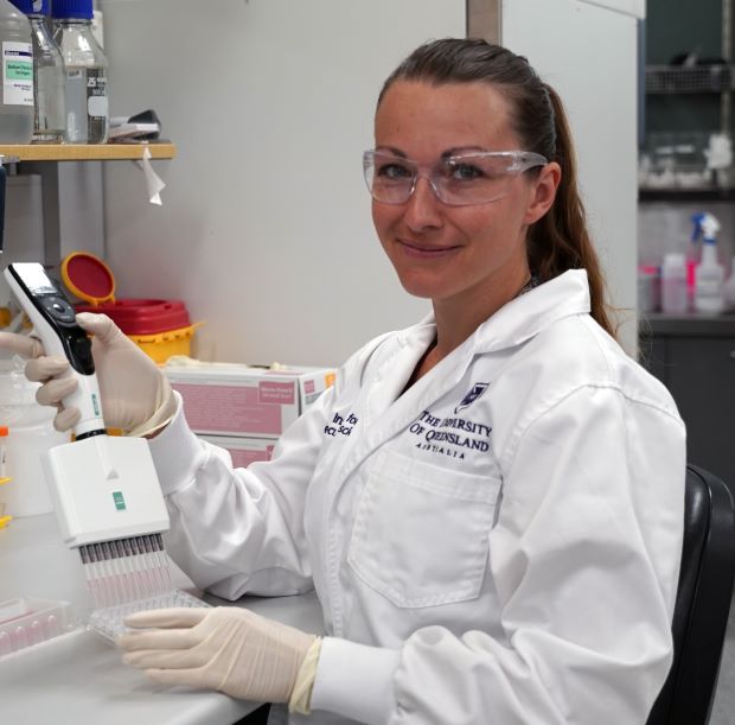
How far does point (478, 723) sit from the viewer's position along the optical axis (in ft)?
3.53

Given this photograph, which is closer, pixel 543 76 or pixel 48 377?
pixel 48 377

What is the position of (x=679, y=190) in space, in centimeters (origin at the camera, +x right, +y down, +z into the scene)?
(109, -60, 400)

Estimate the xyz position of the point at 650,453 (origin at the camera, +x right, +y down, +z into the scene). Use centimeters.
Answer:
(28, 9, 115)

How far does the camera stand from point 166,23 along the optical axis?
209 cm

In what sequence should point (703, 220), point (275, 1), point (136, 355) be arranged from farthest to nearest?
point (703, 220), point (275, 1), point (136, 355)

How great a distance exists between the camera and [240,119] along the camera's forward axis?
2059mm

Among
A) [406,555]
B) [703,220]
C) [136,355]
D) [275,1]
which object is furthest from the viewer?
[703,220]

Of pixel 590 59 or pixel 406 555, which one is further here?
pixel 590 59

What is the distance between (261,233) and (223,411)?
357 mm

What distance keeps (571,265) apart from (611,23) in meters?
1.07

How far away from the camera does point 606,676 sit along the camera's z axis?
105cm

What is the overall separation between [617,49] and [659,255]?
1.95 meters

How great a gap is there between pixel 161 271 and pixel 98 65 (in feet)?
1.50

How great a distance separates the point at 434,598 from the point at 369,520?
0.38ft

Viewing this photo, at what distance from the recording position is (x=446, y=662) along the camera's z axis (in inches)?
43.4

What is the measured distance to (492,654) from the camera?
1.10 m

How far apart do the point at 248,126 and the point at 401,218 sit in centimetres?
85

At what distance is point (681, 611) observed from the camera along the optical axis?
1283 mm

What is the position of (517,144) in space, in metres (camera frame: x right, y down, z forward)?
(0.17, -0.24, 1.28)

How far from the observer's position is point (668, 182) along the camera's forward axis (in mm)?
3994

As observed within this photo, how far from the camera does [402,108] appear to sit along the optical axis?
1.27m

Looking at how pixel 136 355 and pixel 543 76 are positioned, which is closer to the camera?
pixel 136 355
